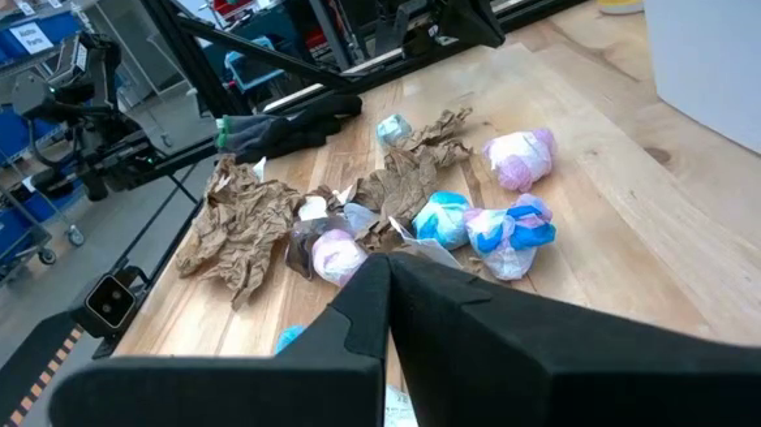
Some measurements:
Operator: can u tell if the trash at (340,257) is left or right of gripper
Robot: left
Operator: In the approach direction, what's the distance between the fingertips and the trash at (340,257) in cm? Number only.
Robot: 19.5
